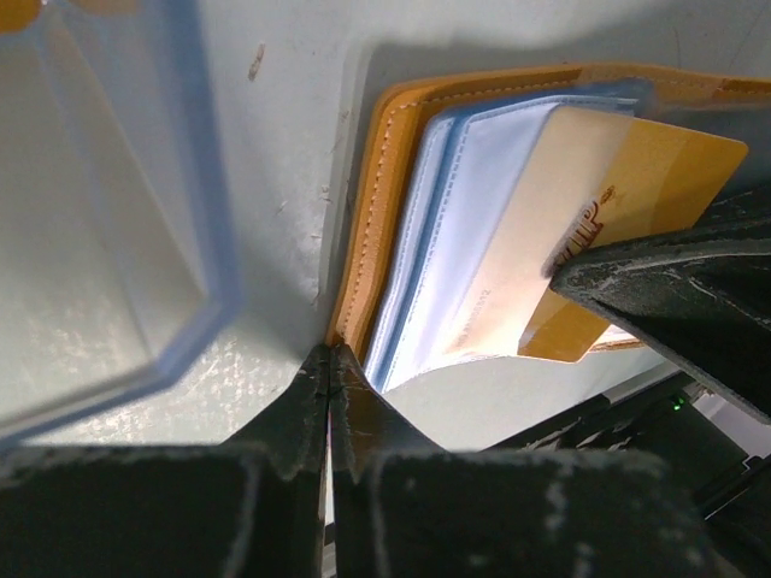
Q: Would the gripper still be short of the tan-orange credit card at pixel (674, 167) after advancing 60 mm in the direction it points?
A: No
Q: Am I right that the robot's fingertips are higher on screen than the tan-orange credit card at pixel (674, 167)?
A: No
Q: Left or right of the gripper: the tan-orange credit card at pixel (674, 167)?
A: Right
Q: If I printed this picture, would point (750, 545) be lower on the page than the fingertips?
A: Yes
